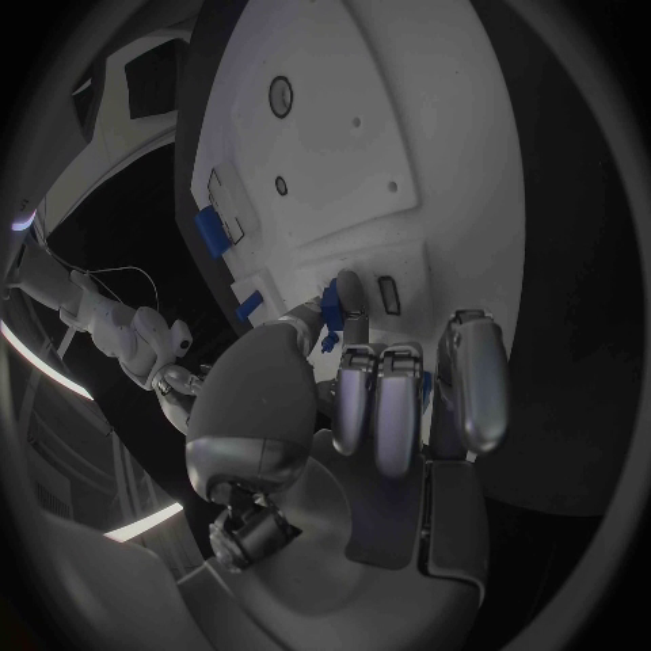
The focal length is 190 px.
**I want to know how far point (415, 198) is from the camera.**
Looks like 2.8 inches.

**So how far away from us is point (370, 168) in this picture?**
I'd say 2.9 inches.

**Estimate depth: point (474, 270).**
2.9 inches.

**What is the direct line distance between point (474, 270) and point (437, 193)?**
Close to 1.4 inches.

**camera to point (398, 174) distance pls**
Roughly 2.7 inches.

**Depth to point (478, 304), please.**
Roughly 3.2 inches.

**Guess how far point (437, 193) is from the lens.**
Maybe 2.7 inches.

